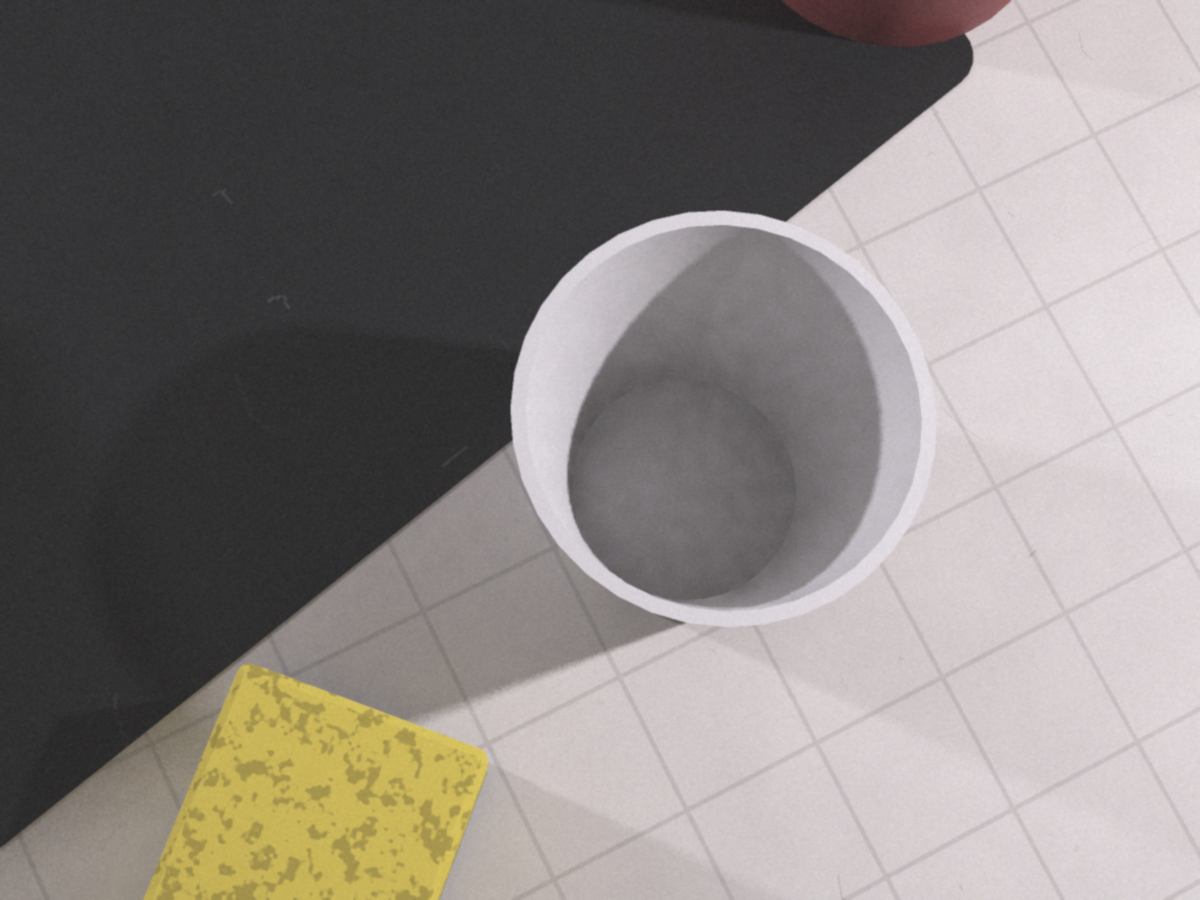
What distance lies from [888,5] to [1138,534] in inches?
5.64

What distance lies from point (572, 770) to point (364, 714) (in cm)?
6.1

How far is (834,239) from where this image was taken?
456 mm

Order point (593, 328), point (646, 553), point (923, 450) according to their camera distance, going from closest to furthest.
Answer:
point (923, 450) < point (593, 328) < point (646, 553)

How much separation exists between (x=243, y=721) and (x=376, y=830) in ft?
0.119

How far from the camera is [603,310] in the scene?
1.277 feet

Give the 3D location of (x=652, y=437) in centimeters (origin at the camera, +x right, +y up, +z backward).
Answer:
(1.3, 0.3, -43.7)

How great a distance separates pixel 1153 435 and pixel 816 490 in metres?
0.092

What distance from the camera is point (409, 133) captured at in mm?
455

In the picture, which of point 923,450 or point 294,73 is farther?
point 294,73

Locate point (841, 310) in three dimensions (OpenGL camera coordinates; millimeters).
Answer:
(51, 29, -383)

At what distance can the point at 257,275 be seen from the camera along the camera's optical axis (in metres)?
0.444

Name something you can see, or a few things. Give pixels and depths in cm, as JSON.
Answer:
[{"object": "cup", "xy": [723, 418], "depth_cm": 44.0}]

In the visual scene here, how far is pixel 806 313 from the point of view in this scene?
39.4cm

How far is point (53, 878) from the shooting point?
410 mm

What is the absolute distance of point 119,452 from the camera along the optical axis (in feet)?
1.417

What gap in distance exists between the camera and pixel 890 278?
17.90 inches

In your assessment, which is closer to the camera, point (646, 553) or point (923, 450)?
point (923, 450)
